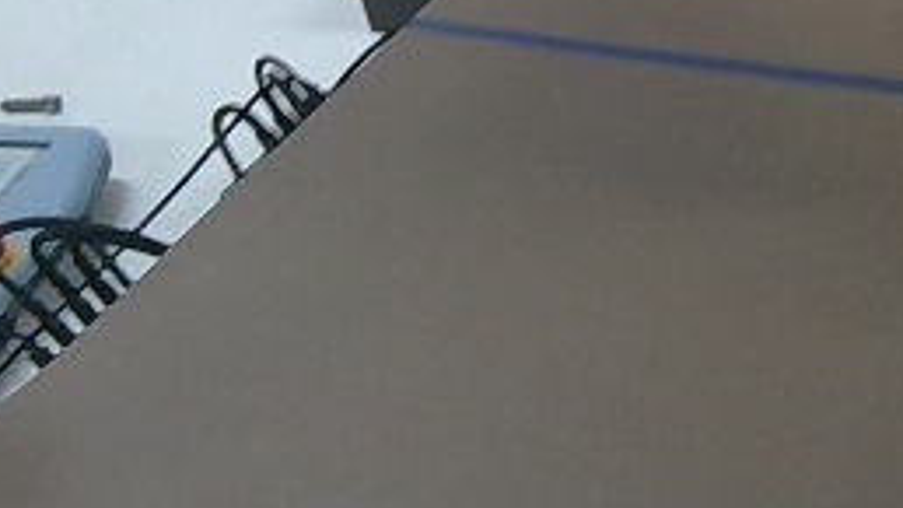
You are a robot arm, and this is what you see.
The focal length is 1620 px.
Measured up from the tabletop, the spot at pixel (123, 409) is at 0 cm.
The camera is 41 cm above the tabletop.
